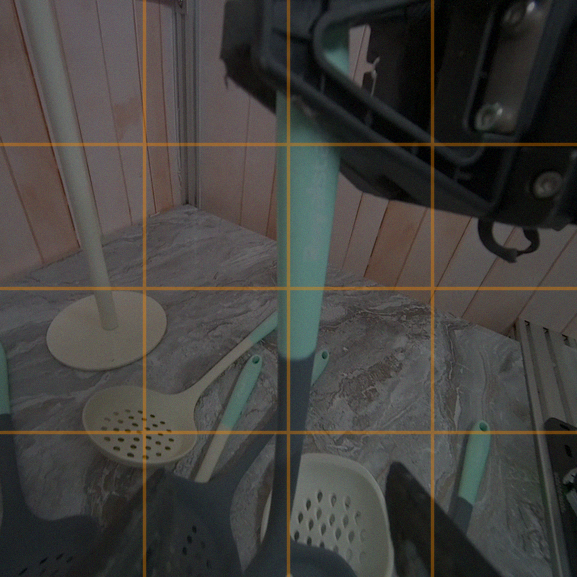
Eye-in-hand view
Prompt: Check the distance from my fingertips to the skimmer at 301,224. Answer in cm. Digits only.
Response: 6.9

